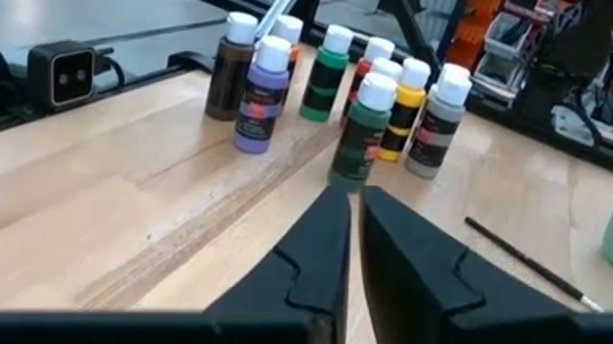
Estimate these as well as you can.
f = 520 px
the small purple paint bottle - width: 3.3 centimeters
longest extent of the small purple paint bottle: 10.5 centimeters
